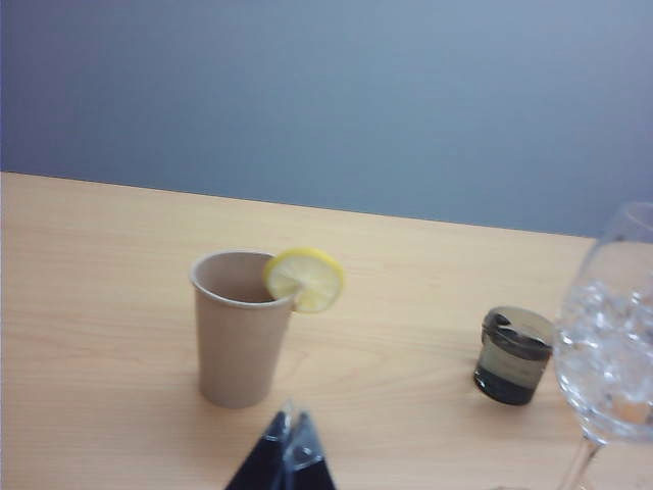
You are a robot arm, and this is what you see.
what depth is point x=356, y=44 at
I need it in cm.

The camera is 64.4cm from point x=356, y=44.

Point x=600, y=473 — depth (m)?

I'd estimate 0.328m.

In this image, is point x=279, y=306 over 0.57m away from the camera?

nope

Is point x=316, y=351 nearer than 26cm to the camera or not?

nope

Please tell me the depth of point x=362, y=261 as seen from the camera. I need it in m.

Estimated at 0.582m.

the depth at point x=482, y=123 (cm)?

About 71.1cm.

